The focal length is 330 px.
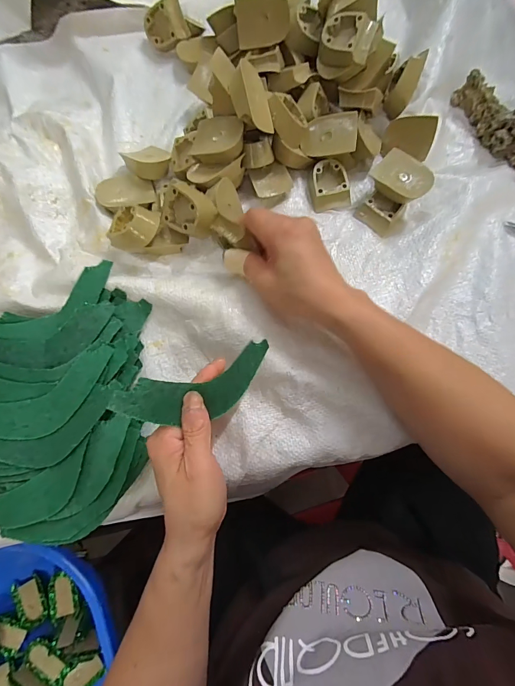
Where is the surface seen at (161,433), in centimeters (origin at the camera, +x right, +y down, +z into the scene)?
(-6.9, 6.4, 23.8)

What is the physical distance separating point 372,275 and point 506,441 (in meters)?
0.184

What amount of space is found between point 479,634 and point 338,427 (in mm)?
155

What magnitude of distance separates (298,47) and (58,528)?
21.11 inches

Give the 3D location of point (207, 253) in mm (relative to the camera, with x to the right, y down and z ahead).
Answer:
(-51, -90, 337)

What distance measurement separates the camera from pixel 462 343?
1.058 feet

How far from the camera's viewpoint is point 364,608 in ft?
0.843

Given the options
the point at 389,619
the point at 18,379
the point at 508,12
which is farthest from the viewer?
the point at 508,12

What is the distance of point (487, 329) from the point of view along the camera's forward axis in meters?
0.320

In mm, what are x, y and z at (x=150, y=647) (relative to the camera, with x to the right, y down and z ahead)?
(-73, 210, 229)

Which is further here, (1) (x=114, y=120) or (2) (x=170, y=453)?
(1) (x=114, y=120)

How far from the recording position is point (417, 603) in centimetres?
25.7

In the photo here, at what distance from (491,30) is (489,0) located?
1.25 inches

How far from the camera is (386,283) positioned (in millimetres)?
334

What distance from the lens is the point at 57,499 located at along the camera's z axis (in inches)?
10.73

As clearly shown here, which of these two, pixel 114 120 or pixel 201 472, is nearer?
pixel 201 472

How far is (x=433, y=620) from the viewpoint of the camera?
24.7cm

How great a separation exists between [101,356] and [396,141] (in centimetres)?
37.8

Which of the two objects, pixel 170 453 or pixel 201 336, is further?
pixel 201 336

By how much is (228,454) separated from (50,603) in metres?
0.429

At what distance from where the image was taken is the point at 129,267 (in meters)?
0.341

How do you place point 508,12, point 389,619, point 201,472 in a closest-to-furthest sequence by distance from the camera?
point 201,472 → point 389,619 → point 508,12

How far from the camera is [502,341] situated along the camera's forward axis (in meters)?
0.316
